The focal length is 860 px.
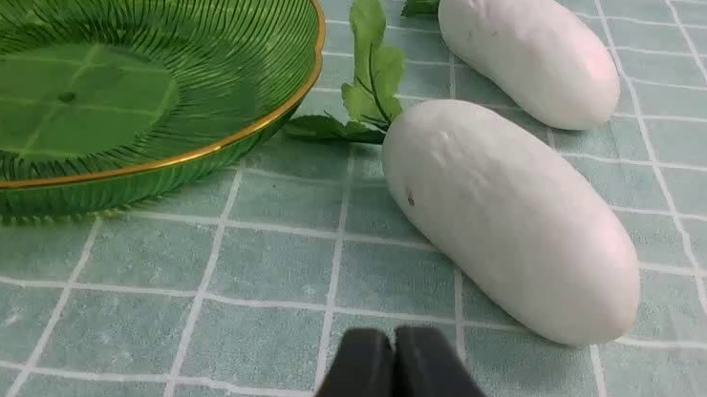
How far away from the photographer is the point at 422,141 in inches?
13.23

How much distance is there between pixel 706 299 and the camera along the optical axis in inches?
13.39

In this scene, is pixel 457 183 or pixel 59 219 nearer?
pixel 457 183

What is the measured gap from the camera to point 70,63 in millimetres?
453

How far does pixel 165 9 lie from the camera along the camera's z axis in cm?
49.2

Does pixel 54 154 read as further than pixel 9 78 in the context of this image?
No

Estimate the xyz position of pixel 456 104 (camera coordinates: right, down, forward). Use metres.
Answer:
(0.041, -0.038, 0.347)

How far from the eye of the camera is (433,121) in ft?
1.109

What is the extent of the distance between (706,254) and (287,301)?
17.6cm

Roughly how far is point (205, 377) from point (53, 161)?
14.4 centimetres

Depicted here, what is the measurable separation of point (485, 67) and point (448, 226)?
151mm

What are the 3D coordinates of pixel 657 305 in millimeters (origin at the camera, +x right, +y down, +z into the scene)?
(117, 41, 335)

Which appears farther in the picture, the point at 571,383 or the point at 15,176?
the point at 15,176

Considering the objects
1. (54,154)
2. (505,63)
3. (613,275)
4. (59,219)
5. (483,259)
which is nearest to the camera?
(613,275)

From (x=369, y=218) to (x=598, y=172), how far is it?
0.384ft

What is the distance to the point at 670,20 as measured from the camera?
0.543 metres

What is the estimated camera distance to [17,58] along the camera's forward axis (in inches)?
17.81

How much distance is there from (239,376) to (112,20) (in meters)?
0.269

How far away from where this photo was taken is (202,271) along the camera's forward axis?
0.336 metres

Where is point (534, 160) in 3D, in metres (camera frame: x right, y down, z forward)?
(0.066, -0.014, 0.316)

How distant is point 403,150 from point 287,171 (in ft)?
0.231

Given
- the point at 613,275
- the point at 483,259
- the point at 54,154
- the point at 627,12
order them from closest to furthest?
the point at 613,275, the point at 483,259, the point at 54,154, the point at 627,12

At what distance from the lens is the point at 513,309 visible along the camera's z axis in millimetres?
308
